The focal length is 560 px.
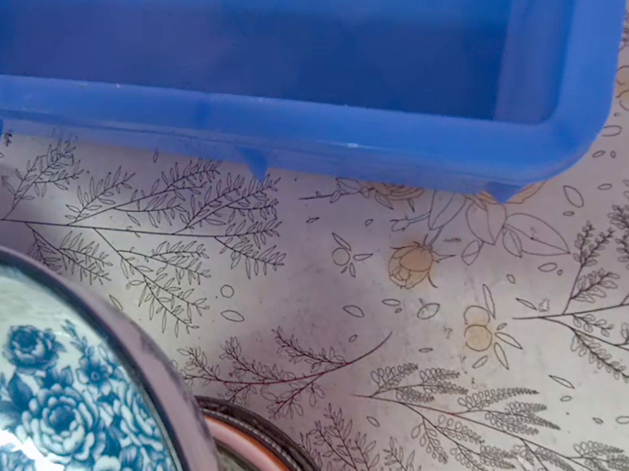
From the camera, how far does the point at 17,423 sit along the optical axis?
13.2 centimetres

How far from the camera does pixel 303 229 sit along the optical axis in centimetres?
26.2

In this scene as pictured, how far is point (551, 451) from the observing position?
0.782 feet

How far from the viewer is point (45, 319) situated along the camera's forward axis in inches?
4.60

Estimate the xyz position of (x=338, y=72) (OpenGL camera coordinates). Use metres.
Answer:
(0.008, 0.069, -0.262)

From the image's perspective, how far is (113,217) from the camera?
10.85 inches

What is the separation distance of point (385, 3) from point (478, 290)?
0.411 ft

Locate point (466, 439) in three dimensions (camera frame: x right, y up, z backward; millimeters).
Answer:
(59, -79, -242)

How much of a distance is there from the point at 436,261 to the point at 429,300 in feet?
0.05

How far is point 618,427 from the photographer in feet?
0.78

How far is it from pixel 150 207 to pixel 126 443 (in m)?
0.16

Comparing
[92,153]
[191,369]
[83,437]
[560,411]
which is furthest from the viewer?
[92,153]

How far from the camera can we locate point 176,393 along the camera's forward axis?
101mm

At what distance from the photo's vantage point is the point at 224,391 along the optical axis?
25.7 cm

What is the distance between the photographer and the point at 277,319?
0.848 ft

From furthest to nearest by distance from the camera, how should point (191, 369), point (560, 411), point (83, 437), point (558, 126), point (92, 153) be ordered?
point (92, 153), point (191, 369), point (560, 411), point (558, 126), point (83, 437)

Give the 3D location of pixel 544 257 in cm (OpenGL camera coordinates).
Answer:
(9.0, -0.9, -24.9)

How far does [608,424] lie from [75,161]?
0.26 m

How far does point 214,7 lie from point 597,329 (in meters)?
0.21

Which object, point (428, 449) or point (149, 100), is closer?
point (149, 100)

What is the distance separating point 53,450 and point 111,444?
0.059 feet

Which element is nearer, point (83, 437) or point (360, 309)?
point (83, 437)

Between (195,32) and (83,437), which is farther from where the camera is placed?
(195,32)
